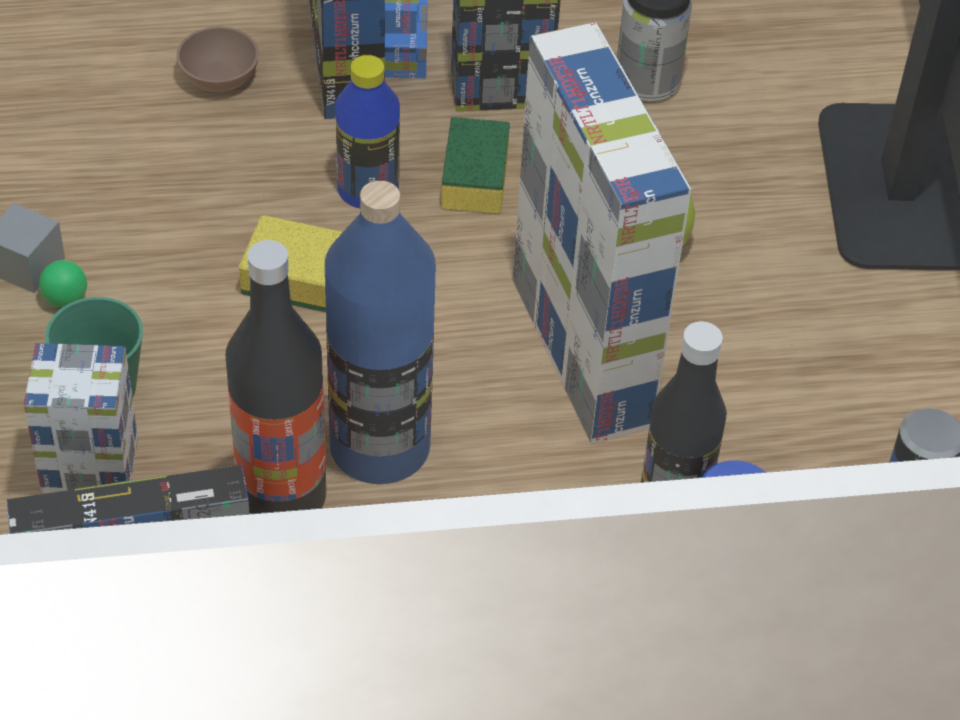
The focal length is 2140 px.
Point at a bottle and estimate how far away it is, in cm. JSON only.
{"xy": [380, 341], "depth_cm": 169.0}
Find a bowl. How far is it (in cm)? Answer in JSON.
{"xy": [218, 58], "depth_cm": 216.3}
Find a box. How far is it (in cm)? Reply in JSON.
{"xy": [80, 416], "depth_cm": 173.0}
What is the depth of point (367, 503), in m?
1.823
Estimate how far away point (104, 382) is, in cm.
173.6
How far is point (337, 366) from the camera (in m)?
1.738
